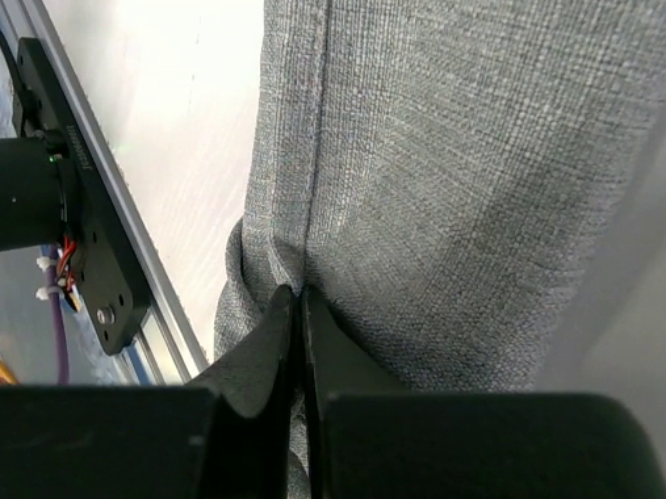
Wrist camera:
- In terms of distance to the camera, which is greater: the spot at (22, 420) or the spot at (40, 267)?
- The spot at (40, 267) is the farther one.
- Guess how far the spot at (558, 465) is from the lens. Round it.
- Depth: 3 centimeters.
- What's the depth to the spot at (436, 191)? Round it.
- I'd estimate 10 centimeters.
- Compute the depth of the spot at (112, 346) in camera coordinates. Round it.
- Roughly 28 centimeters.
